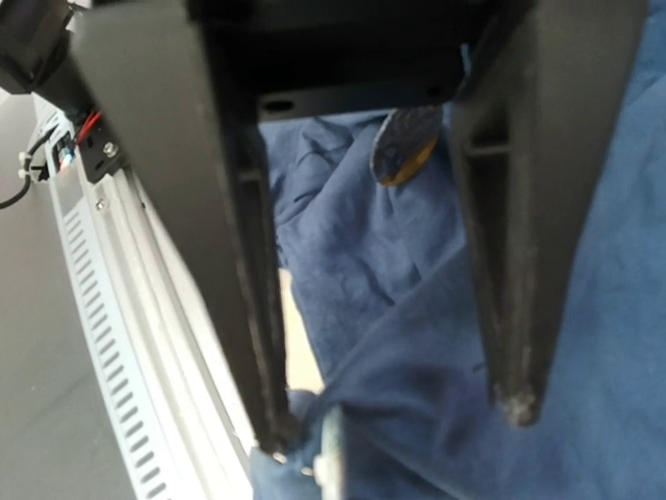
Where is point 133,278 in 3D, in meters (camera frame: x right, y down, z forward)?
(-0.138, 0.020, 0.364)

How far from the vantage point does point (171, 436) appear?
1.011 ft

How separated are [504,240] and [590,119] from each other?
0.036 m

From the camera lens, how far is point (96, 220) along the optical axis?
405 millimetres

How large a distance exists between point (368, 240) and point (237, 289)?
0.180m

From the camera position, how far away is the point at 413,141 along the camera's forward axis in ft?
0.683

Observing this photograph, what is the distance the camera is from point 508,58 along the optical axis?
3.26 inches

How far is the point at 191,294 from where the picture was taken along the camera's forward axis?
1.106 ft

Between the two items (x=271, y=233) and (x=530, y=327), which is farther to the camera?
(x=271, y=233)

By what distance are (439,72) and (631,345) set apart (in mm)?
125

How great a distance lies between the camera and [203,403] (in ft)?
1.004

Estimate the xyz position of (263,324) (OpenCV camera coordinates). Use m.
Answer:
(-0.011, 0.013, 0.089)

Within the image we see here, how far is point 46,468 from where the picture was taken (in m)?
0.347

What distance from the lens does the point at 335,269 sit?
25.5cm

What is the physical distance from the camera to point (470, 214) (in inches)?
4.45

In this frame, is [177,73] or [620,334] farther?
[620,334]

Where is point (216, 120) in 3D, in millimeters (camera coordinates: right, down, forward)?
(-16, -19, 74)

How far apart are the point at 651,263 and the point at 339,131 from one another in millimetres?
160

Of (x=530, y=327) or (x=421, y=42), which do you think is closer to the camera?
(x=530, y=327)

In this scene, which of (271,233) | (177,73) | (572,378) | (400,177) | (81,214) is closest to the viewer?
(177,73)

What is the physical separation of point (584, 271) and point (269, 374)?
14.5 cm

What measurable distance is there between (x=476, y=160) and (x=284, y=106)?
0.046 meters

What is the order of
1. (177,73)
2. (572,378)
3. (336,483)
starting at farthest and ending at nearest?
(572,378) > (336,483) > (177,73)
